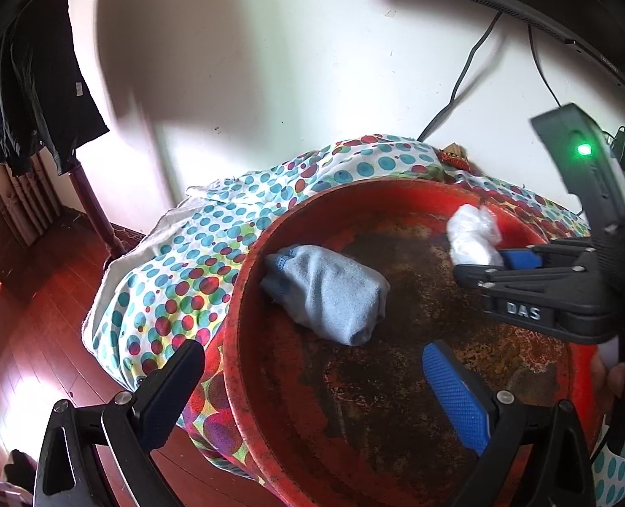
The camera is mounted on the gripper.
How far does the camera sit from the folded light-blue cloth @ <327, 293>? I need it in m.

The folded light-blue cloth @ <327, 293> sits about 0.153 meters away.

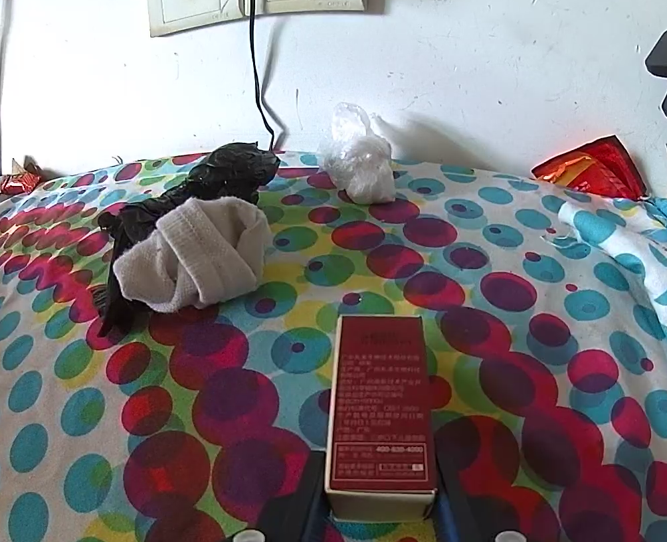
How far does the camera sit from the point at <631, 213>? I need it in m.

The point at <631, 213> sits about 0.243 meters away.

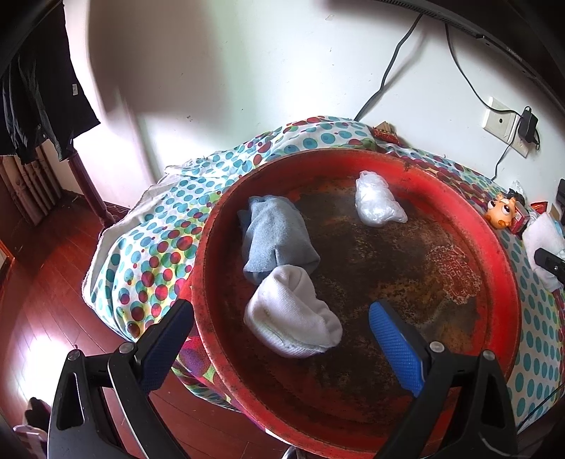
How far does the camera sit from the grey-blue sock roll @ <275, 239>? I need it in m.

The grey-blue sock roll @ <275, 239> sits about 0.147 meters away.

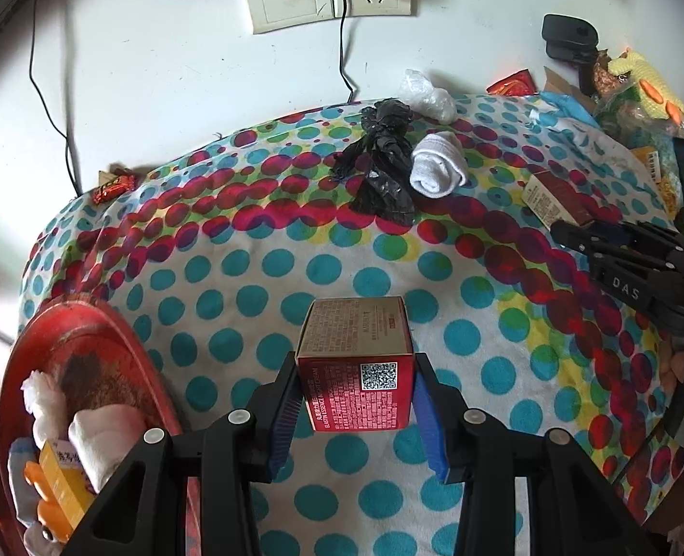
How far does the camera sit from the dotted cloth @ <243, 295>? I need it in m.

The dotted cloth @ <243, 295> sits about 0.201 meters away.

